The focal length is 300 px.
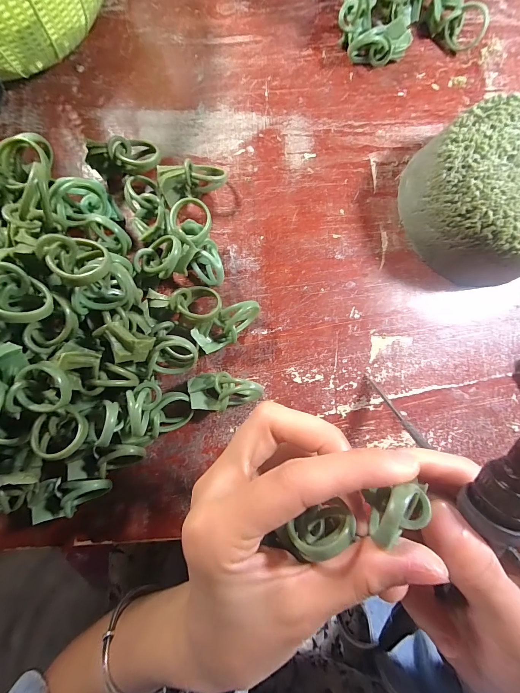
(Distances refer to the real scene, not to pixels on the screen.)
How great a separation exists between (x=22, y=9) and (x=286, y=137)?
155 millimetres

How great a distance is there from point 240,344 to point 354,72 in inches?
8.58

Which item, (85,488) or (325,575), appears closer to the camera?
(325,575)

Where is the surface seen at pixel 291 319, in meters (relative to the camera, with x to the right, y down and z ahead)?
(0.022, -0.018, 0.203)

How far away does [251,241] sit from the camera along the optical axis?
0.675 feet

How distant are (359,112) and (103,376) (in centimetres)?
25.0

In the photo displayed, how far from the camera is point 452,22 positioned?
21.6cm

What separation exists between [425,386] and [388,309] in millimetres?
58

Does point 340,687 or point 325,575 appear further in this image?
point 340,687

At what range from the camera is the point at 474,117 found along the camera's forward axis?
0.177 meters

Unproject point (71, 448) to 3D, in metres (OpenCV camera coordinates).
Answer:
(-0.090, 0.049, 0.142)

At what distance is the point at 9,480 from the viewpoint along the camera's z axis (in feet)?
0.507

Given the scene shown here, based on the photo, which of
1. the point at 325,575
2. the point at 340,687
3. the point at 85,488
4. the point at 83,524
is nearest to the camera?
the point at 325,575

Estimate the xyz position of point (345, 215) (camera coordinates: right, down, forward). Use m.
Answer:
(0.061, -0.093, 0.211)

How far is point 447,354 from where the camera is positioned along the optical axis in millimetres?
207

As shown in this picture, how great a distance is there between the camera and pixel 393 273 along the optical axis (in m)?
0.210

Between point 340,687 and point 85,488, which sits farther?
point 340,687

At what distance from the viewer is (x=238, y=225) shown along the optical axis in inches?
8.12

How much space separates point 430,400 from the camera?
20.3cm

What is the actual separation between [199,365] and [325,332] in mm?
87

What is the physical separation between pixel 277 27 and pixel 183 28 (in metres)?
0.069

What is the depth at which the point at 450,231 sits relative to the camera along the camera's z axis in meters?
0.183

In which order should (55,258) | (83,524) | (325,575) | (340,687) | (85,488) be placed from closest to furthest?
(325,575), (55,258), (85,488), (83,524), (340,687)
